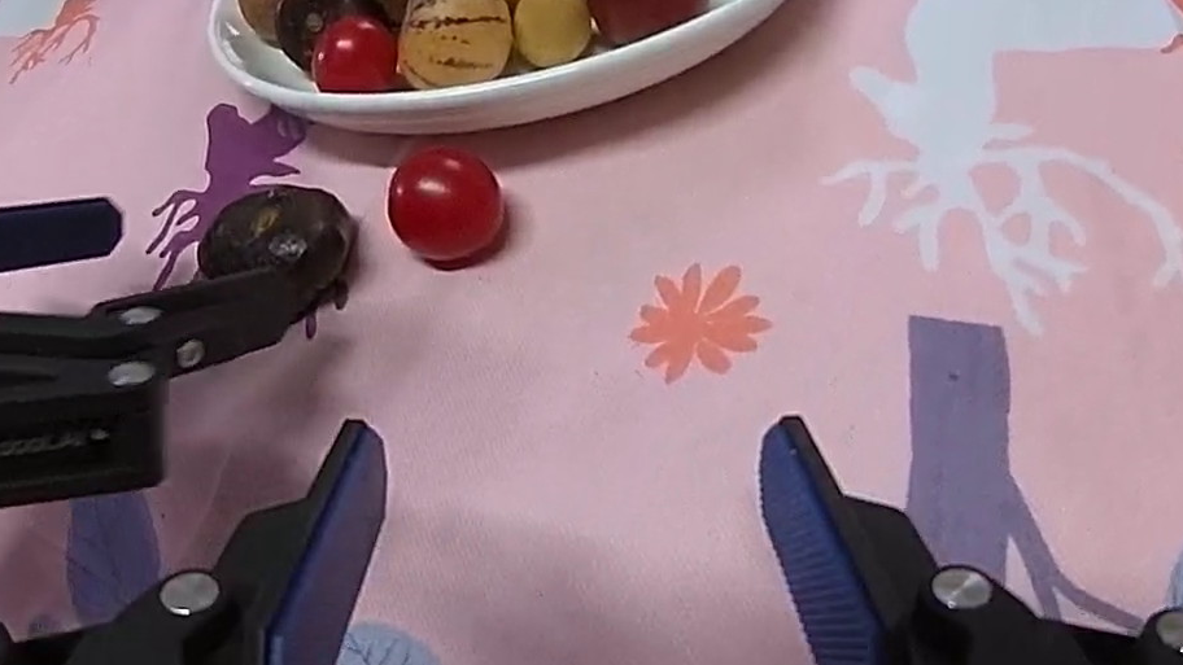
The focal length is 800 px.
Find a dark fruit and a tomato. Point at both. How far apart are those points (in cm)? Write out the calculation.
Dark fruit: at (276, 230), depth ≈ 21.3 cm
Tomato: at (442, 202), depth ≈ 20.9 cm
Difference across the image ≈ 4.9 cm
Depth difference = 21.3 − 20.9 = 0.4 cm
Distance = √(difference across the image² + depth difference²) = √(4.9² + 0.4²) = 4.9 cm
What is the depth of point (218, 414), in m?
0.20
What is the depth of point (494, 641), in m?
0.15
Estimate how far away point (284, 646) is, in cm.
7.2
